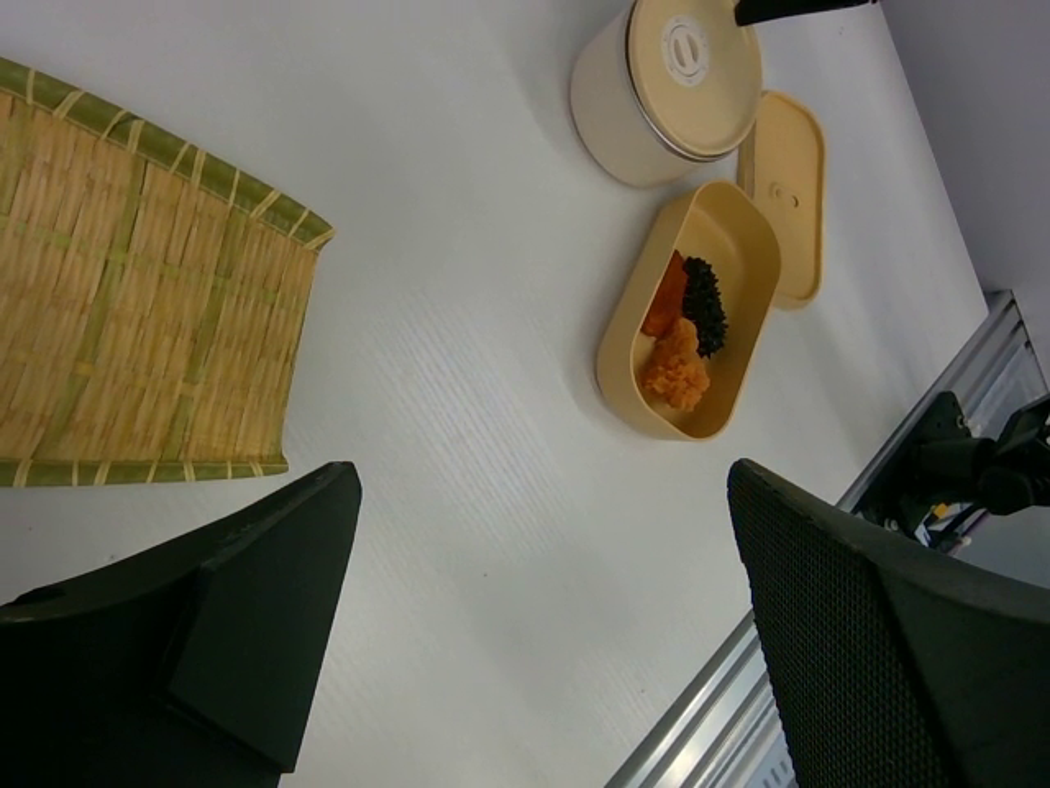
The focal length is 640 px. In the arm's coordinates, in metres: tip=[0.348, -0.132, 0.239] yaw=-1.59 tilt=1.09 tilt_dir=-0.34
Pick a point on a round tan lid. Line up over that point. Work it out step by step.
Round tan lid: pixel (694, 64)
Where the gripper would land: (328, 479)
Offset right in the picture ≈ 0.202 m
Offset up in the picture ≈ 0.263 m
Picture right, in the arm's axes = (cos(yaw), sin(yaw)) = (cos(-1.59), sin(-1.59)) = (-0.019, -1.000)
Picture up, in the arm's axes = (-sin(yaw), cos(yaw)) = (1.000, -0.019)
Move = offset right × picture right + offset up × picture up = 0.202 × (-0.019, -1.000) + 0.263 × (1.000, -0.019) = (0.259, -0.207) m
New position = tip + move = (0.348, -0.132) + (0.259, -0.207) = (0.607, -0.339) m
Length of the move = √(0.259² + (-0.207)²) = 0.332 m
Lined up before the move (within 0.02 m)? 0.332 ≥ 0.02, so no
